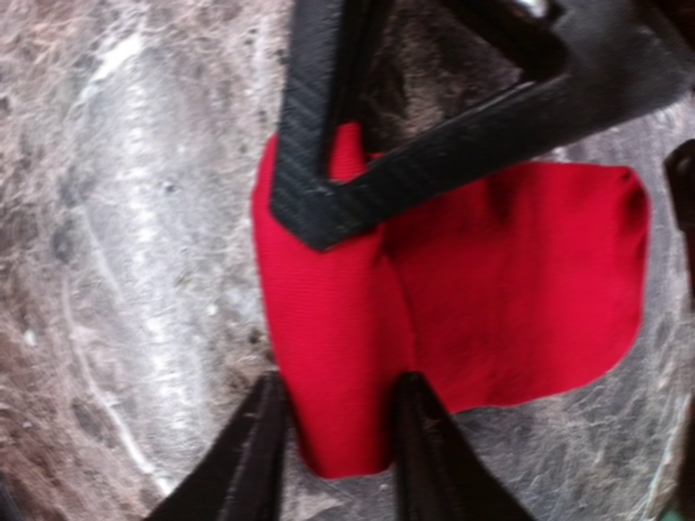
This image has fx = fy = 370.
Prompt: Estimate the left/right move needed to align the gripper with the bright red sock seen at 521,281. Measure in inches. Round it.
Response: Laterally, the bright red sock seen at 521,281 lies away from the gripper tips by 2 inches right.

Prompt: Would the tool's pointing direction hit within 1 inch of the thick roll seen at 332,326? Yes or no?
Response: Yes

